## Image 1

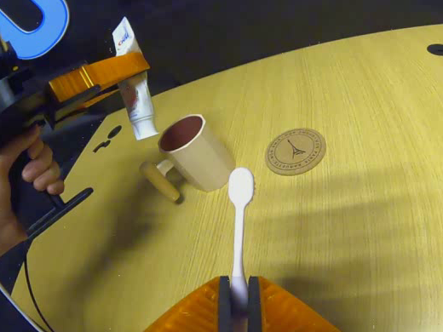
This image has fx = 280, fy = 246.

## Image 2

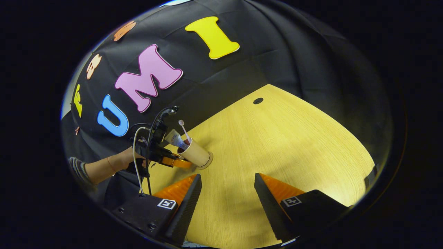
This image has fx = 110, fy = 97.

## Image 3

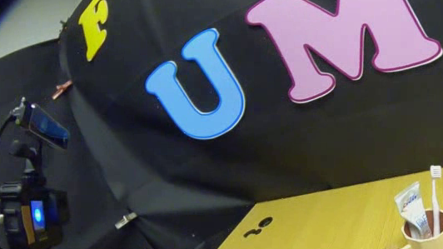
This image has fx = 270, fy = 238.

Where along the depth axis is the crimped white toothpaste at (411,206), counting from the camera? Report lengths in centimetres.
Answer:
28.2
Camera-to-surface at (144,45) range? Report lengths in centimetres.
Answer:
81.3
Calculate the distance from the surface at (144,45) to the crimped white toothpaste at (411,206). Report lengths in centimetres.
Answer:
85.1
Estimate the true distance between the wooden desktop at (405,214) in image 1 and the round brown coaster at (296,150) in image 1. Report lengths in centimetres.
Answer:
18.8
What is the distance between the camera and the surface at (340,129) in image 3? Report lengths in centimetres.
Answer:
61.1
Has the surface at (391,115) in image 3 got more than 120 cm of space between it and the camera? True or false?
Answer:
False.
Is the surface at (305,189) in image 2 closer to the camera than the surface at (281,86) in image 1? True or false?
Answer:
True.
